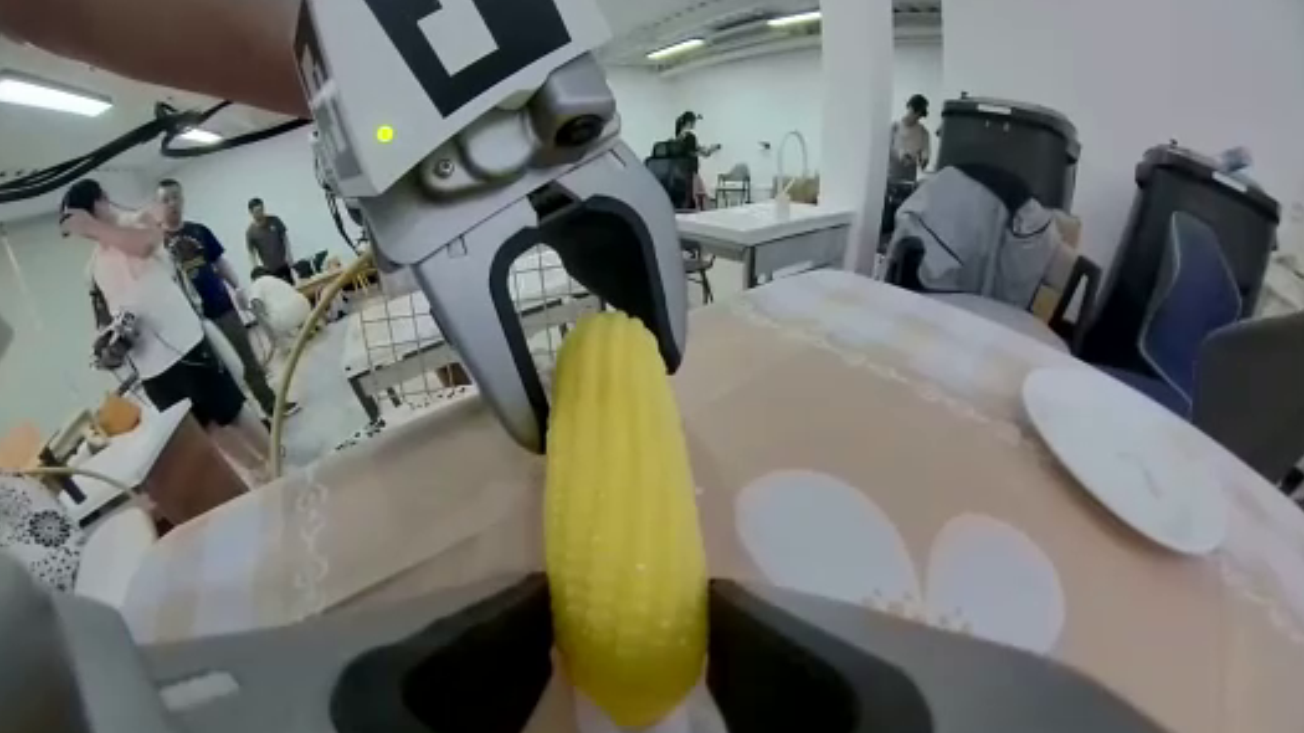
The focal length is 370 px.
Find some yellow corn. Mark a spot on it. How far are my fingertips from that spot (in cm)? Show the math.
Where the fingertips would meet: pixel (605, 573), depth ≈ 10.7 cm
Yellow corn: pixel (624, 547), depth ≈ 9.3 cm
Ahead = object depth − fingertip depth = 9.3 − 10.7 = -1.4 cm
Right of the fingertips ≈ 0.6 cm
Down from the fingertips ≈ -1.4 cm
Distance = √(ahead² + right² + down²) = √((-1.4)² + 0.6² + (-1.4)²) = 2.1 cm
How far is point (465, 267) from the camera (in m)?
0.124
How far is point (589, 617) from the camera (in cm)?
8.5
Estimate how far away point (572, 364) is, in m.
0.137
